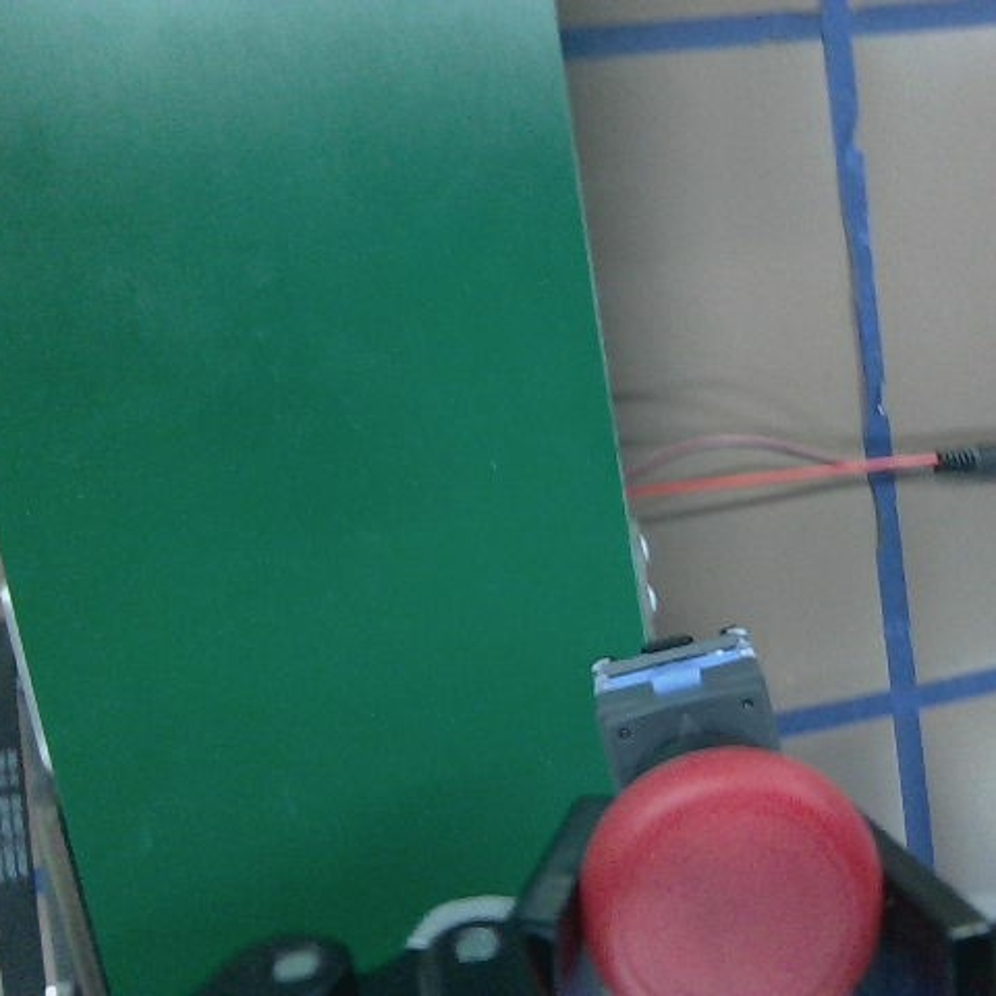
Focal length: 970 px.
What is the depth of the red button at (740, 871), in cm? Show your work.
Actual span: about 4.1 cm
Opposite edges: (584, 871), (880, 871)
Span in pixels = 880 - 584 = 296 px
Distance = focal length * actual span / span in pixels = 970 * 4.1 / 296 = 13.4 cm
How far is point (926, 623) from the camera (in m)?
0.346
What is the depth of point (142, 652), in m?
0.234
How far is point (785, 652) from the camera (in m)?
0.339
